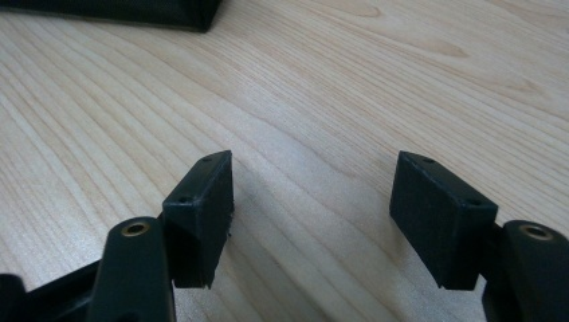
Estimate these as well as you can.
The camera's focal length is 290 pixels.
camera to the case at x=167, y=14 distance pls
152 mm.
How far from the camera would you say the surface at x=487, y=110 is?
129 mm.
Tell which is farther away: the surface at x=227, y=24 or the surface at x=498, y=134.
The surface at x=227, y=24.
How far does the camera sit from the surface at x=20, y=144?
122 mm.
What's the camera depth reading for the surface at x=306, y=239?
101 mm.
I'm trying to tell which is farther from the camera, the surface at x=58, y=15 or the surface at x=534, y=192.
The surface at x=58, y=15.
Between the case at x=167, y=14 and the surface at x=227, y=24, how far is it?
31 mm.
